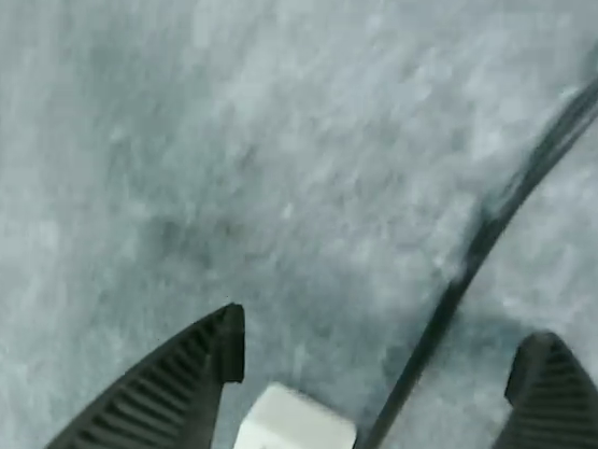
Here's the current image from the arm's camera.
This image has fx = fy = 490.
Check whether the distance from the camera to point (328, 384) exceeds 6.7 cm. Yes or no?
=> yes
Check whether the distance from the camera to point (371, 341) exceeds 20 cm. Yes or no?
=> no
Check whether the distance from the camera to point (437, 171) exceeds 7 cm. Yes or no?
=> yes
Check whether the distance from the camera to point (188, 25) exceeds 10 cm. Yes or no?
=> yes
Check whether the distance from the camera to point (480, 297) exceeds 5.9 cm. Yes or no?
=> yes
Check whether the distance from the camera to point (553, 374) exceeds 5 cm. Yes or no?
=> yes
